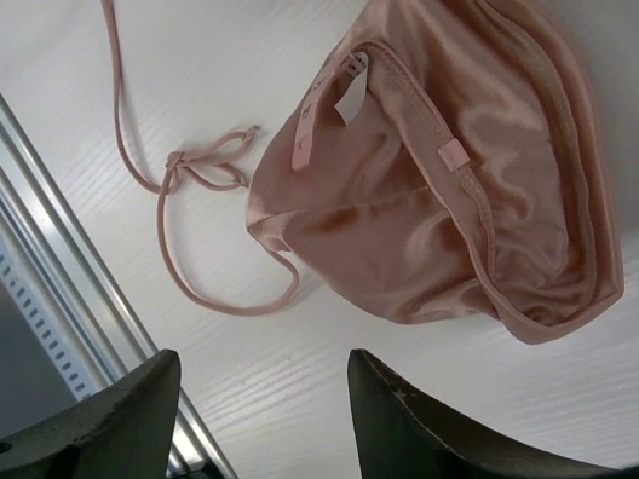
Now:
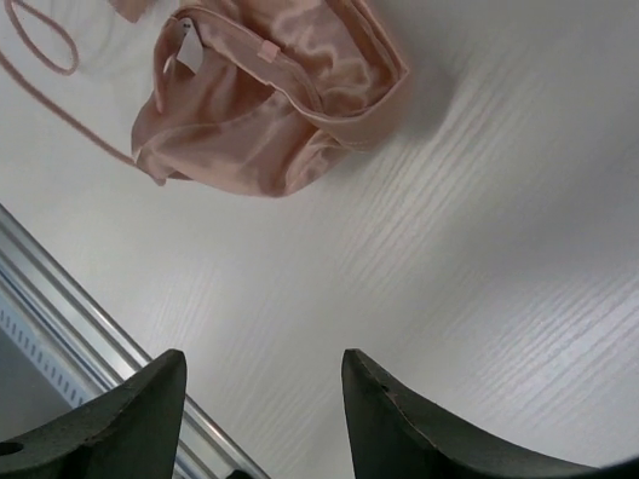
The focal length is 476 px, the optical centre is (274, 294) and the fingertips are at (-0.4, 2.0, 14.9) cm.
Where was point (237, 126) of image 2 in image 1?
[376, 214]
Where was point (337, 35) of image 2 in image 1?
[543, 181]
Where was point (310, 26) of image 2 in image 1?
[516, 151]
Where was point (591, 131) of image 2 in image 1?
out of view
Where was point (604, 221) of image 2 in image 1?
out of view
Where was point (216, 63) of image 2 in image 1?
[376, 122]
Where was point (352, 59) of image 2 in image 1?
[552, 222]
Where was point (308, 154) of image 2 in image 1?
[453, 298]
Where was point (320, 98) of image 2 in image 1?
[496, 250]
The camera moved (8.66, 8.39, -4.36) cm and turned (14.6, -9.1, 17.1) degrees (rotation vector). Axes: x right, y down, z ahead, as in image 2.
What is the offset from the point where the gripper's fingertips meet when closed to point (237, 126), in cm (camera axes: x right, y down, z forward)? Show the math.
Same point in image 1: (376, 214)
Lens distortion: small
With the camera's turn undone = (376, 214) rotated by (-14.6, 9.1, -17.1) degrees = (444, 295)
Parallax in x = 444 - 237 = 207 px
Pixels from centre = 444 - 274 = 170 px
Depth = (focal length * move right - pixels from centre * move ahead) / parallax = (476 * 8.66 - 170 * (-4.36)) / 207 = (4122.16 - (-741.2)) / 207 = 4863.36 / 207 = 23.5 cm
Right of the camera = (x - centre x) * depth / focal length = (237 - 274) * 23.5 / 476 = -1.8 cm
Down from the camera = (y - centre y) * depth / focal length = (126 - 294) * 23.5 / 476 = -8.3 cm
From the fingertips = (right, down, depth) - fingertips = (-1.8, -8.3, 23.5) - (-0.4, 2.0, 14.9) = (-1.4, -10.3, 8.6) cm
Between the fingers? no
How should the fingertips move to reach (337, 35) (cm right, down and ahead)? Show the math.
Same point in image 1: (543, 181)
Lens distortion: small
With the camera's turn undone = (543, 181) rotated by (-14.6, 9.1, -17.1) degrees = (604, 209)
Parallax in x = 604 - 337 = 267 px
Pixels from centre = 604 - 274 = 330 px
Depth = (focal length * move right - pixels from centre * move ahead) / parallax = (476 * 8.66 - 330 * (-4.36)) / 267 = (4122.16 - (-1438.8)) / 267 = 5560.96 / 267 = 20.8 cm
Right of the camera = (x - centre x) * depth / focal length = (337 - 274) * 20.8 / 476 = 2.8 cm
Down from the camera = (y - centre y) * depth / focal length = (35 - 294) * 20.8 / 476 = -11.3 cm
From the fingertips = (right, down, depth) - fingertips = (2.8, -11.3, 20.8) - (-0.4, 2.0, 14.9) = (3.2, -13.3, 5.9) cm
Between the fingers? no
